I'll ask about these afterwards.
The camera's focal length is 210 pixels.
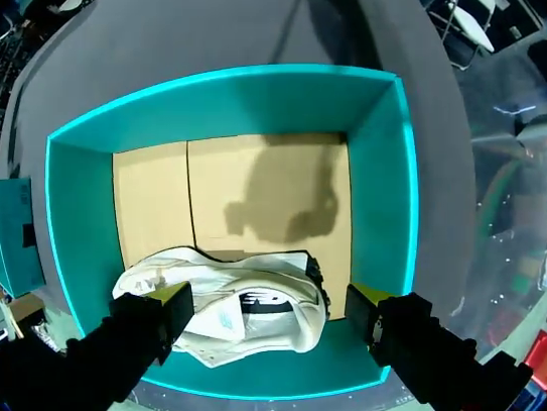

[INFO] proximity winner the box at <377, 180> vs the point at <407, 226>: The point at <407, 226>
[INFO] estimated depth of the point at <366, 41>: 26 cm
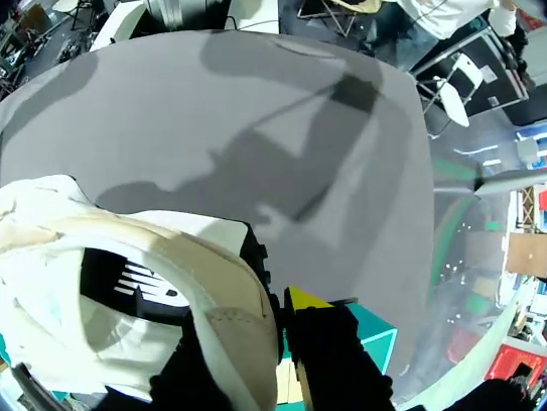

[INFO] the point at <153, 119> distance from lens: 34 cm
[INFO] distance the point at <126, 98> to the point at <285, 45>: 37 cm
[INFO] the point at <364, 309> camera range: 36 cm
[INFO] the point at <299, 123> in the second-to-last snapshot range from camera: 23 cm
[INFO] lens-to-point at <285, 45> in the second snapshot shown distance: 40 cm
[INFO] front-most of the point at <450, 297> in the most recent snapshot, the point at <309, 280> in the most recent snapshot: The point at <309, 280> in the most recent snapshot
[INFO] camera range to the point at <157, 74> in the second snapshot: 34 cm
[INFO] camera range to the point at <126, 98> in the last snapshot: 32 cm
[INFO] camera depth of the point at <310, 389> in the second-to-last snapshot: 16 cm
